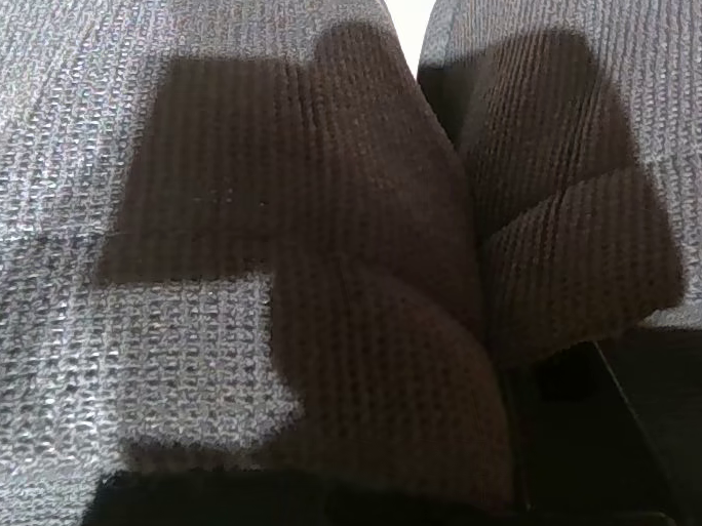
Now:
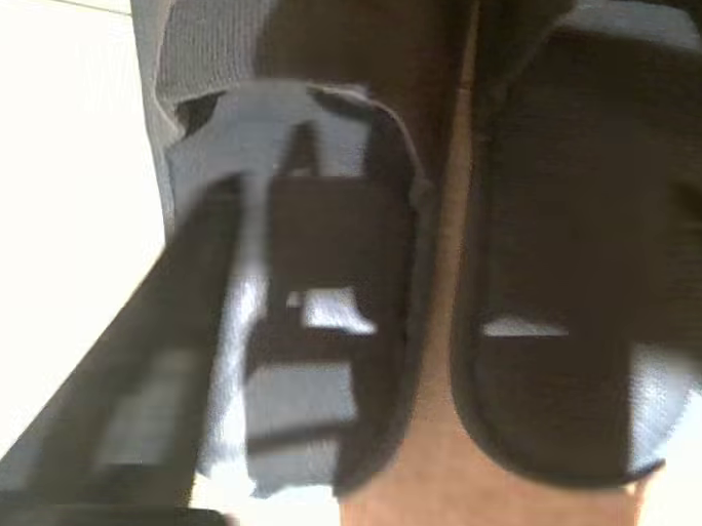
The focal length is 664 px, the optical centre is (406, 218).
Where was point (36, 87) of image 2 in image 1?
out of view
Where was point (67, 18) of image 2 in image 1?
out of view
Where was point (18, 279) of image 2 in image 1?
out of view
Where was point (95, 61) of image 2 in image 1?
out of view
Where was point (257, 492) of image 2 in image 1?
out of view
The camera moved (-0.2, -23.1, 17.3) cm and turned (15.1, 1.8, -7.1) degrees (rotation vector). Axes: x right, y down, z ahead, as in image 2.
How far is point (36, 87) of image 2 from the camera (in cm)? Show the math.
In image 1: out of view, so can't triangulate
Estimated depth ≈ 21.0 cm
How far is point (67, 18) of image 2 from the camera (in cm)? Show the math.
In image 1: out of view, so can't triangulate
Estimated depth ≈ 20.7 cm
